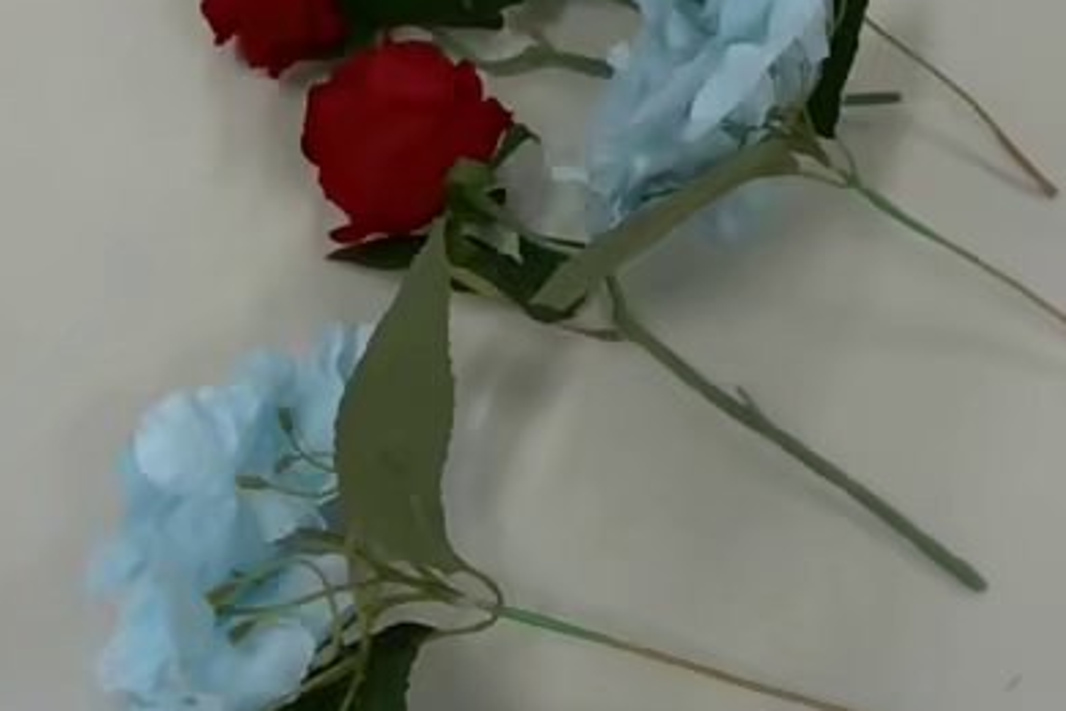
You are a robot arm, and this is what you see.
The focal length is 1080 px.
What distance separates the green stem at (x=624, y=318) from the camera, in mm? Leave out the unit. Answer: 426
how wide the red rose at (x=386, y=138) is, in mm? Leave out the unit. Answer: 72
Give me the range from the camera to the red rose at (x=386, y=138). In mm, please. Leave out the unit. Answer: 387
